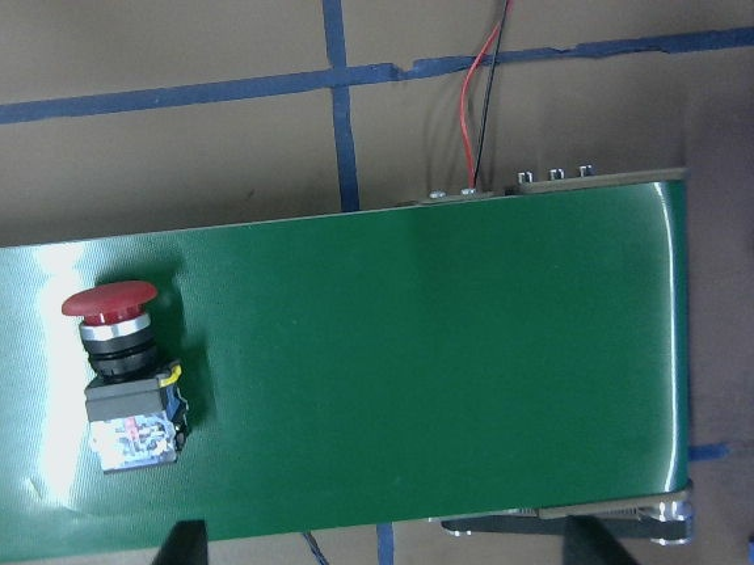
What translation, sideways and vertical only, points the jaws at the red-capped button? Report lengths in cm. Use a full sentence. Getting the TCP in line with the red-capped button takes 11.0 cm to the left and 5.1 cm up.
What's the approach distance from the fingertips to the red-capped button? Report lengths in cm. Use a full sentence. Only counting the approach direction, the red-capped button is forward of the fingertip plane by 10.4 cm.
